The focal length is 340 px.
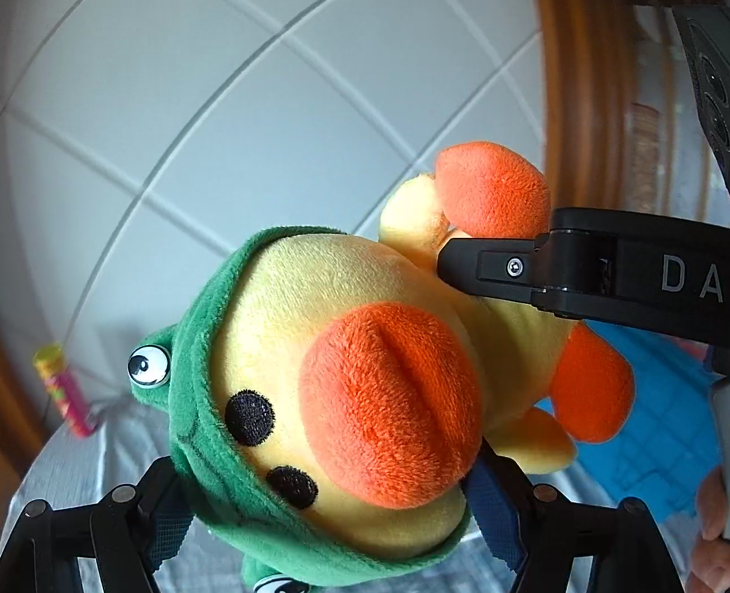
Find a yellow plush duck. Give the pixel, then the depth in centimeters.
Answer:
(342, 394), 6.9 centimeters

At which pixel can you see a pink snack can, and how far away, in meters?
(63,388), 0.450 meters

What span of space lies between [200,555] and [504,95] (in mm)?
1187

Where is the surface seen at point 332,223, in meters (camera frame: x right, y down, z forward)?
(-0.069, -0.157, 0.728)

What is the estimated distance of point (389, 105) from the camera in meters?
0.674

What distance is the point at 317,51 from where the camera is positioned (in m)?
0.564

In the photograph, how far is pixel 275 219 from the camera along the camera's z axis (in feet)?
2.206

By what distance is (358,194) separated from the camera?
728 mm

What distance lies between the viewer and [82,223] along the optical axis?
489 millimetres

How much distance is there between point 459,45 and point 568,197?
52.3 cm

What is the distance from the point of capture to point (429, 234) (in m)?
0.130

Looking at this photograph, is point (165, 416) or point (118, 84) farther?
point (165, 416)

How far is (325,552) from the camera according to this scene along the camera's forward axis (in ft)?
0.231

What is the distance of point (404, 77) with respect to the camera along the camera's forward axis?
66.0cm

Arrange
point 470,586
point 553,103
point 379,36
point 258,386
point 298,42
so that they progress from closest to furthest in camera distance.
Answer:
point 258,386, point 470,586, point 298,42, point 379,36, point 553,103

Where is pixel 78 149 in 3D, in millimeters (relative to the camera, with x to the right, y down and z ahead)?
(-522, -295, 434)

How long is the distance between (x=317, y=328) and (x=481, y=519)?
0.232 ft

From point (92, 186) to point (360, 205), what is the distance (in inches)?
22.09

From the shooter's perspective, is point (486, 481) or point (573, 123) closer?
point (486, 481)
